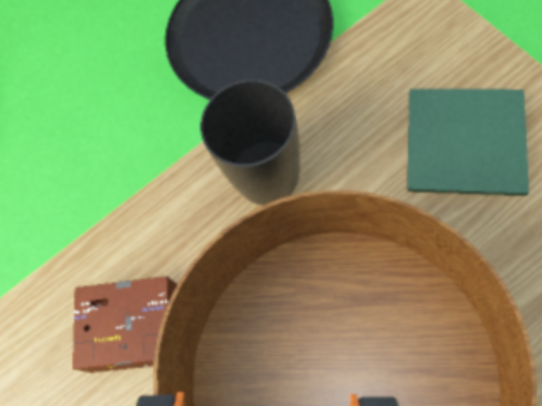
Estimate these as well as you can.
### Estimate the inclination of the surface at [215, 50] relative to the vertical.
Roughly 90°

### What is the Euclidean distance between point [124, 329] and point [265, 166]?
Roughly 137 mm

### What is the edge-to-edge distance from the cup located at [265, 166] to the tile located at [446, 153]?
Roughly 72 mm

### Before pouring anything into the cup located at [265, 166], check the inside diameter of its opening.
Roughly 54 mm

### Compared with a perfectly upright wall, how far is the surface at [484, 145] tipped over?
Roughly 90°

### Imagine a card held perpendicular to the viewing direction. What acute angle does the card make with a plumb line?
Roughly 68°

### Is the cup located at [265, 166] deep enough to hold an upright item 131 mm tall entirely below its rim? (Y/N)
N

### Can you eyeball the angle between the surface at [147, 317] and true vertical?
Roughly 90°

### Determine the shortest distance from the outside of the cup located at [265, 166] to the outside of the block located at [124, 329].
Roughly 72 mm

